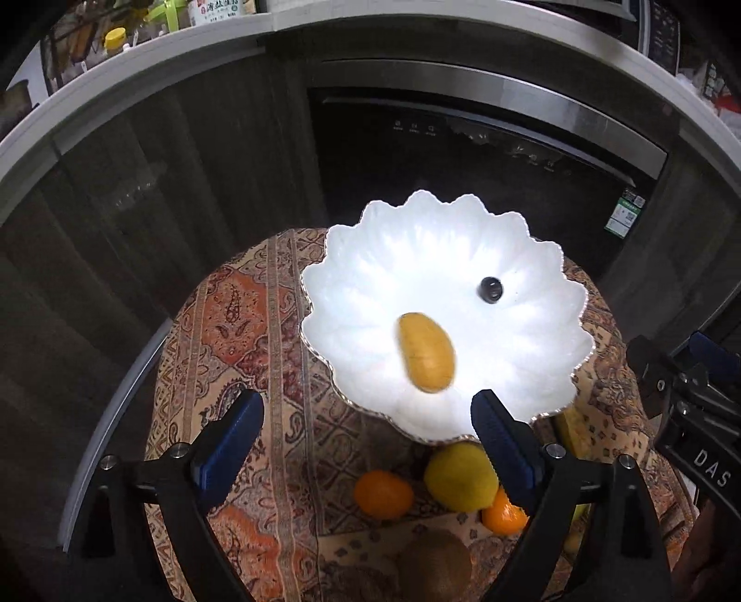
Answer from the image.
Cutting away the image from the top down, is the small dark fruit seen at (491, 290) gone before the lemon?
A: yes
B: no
A
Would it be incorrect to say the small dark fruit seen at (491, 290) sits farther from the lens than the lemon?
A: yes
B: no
B
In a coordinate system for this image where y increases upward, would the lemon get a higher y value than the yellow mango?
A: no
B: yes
A
